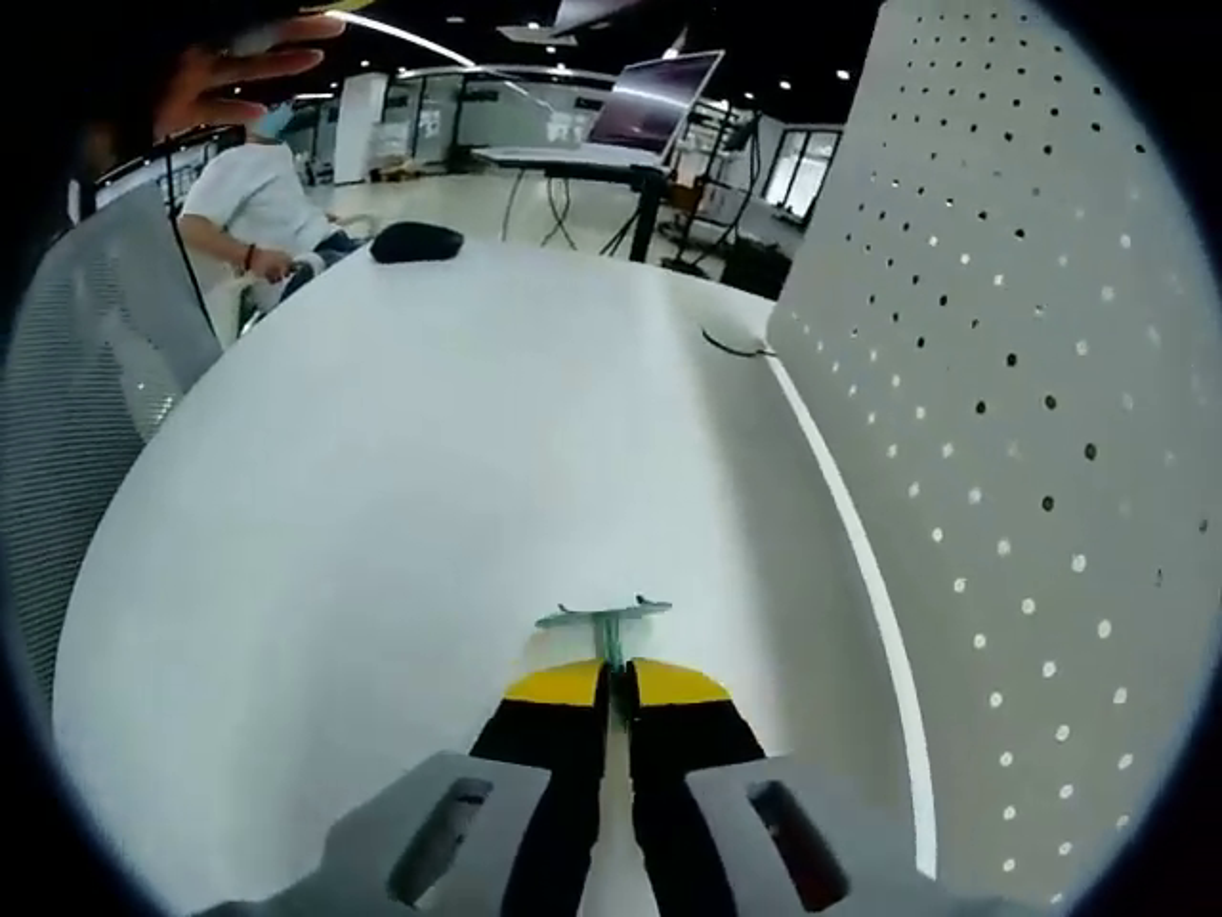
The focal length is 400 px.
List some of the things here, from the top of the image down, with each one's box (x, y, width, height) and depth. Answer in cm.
1. white desk: [472, 145, 196, 119]; 46.5 cm
2. white desk: [53, 241, 856, 668]; 12.4 cm

